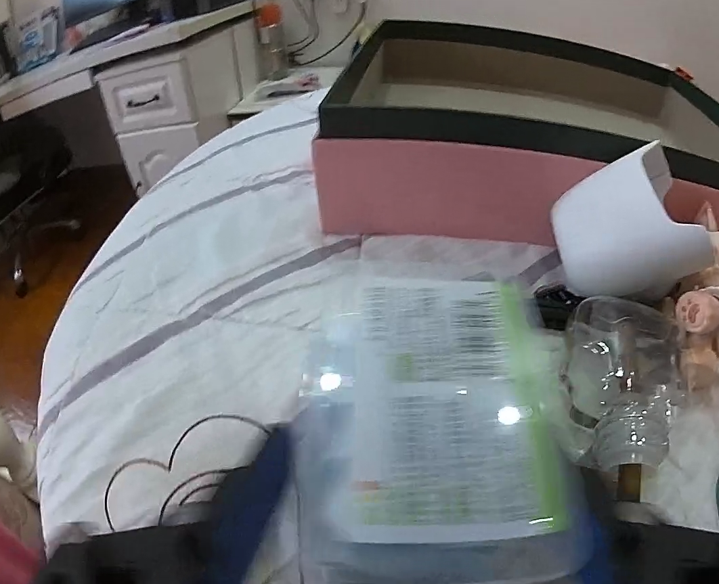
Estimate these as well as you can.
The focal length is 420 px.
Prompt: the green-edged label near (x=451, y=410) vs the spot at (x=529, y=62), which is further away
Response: the spot at (x=529, y=62)

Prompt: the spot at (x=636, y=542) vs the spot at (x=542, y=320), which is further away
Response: the spot at (x=542, y=320)

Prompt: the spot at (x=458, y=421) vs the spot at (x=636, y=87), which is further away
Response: the spot at (x=636, y=87)

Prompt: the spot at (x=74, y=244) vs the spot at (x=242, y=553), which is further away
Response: the spot at (x=74, y=244)

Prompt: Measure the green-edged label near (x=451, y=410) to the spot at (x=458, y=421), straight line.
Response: about 3 mm

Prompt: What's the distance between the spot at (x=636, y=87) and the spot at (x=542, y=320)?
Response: about 321 mm

